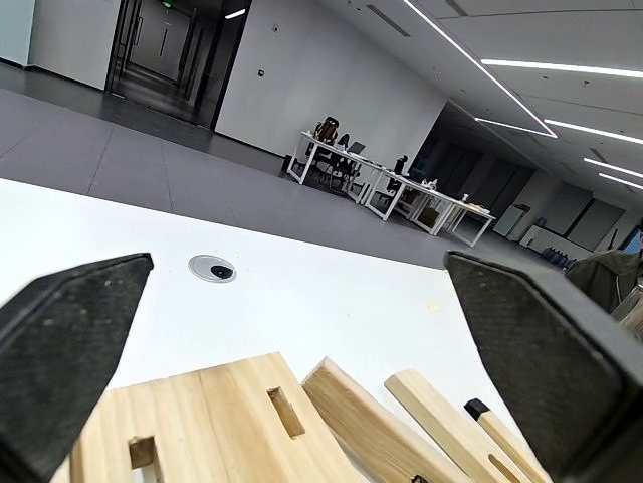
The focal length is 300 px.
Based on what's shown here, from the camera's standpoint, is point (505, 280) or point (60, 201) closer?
point (505, 280)

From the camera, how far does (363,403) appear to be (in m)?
0.222

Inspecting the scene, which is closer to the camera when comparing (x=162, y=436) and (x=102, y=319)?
(x=102, y=319)

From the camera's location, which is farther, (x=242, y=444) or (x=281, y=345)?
(x=281, y=345)

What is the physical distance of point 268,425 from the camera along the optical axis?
7.50 inches

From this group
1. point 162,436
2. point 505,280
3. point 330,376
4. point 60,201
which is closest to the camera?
point 505,280

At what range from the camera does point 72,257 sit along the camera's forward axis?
291mm

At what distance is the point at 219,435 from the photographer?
17.4 cm

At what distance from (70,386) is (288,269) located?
40.8cm

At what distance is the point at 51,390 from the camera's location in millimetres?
54

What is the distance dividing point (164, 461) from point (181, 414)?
0.028m

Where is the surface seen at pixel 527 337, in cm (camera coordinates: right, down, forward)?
(4.2, 1.7, 6.1)

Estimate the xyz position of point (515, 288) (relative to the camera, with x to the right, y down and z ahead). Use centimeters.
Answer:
(4.2, 0.8, 6.5)

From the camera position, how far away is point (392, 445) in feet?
0.682

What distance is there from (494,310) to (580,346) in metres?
0.023

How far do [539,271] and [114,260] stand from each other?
0.332 feet

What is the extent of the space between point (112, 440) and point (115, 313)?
0.393ft

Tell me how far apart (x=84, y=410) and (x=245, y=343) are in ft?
0.754

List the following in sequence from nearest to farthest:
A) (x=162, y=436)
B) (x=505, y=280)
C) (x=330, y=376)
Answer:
1. (x=505, y=280)
2. (x=162, y=436)
3. (x=330, y=376)

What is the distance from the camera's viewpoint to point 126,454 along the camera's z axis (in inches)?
5.87

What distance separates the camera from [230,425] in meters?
0.181

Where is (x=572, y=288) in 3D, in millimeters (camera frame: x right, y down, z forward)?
(51, 7, 61)

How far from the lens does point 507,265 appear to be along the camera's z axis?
0.069m
